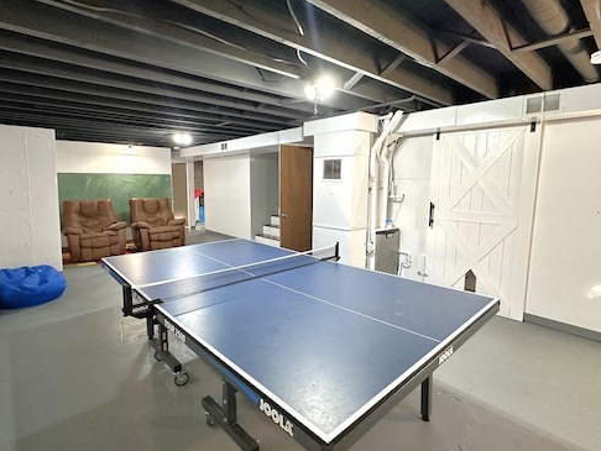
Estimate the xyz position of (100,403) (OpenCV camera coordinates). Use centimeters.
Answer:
(-139, 123, 225)

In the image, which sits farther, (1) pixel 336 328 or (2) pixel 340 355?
(1) pixel 336 328

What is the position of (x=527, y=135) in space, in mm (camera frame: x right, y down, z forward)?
(2445, -983, 3484)

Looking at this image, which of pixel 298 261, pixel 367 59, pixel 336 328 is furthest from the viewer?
pixel 298 261

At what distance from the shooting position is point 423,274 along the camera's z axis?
14.8ft

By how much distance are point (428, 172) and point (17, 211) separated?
18.9 ft

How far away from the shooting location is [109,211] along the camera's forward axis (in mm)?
6803

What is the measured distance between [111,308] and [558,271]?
5059 mm

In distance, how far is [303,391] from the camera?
115 cm

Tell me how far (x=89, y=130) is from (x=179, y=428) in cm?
613

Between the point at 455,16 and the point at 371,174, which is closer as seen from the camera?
the point at 455,16

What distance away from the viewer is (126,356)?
2.84 metres

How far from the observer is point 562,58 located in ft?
9.93

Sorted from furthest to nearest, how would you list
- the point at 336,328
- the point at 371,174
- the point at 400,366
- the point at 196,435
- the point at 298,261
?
the point at 371,174 → the point at 298,261 → the point at 196,435 → the point at 336,328 → the point at 400,366

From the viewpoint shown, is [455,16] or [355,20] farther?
[455,16]

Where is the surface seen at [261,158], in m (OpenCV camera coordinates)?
(-0.91, -1.57, 7.38)

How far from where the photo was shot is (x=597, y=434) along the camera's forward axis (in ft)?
6.78

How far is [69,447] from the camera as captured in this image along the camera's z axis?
73.9 inches

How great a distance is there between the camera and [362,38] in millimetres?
2446

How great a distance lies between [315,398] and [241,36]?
7.63ft

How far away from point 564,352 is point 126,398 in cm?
373

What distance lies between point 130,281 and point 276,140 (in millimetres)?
3905

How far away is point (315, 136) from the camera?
4507 millimetres
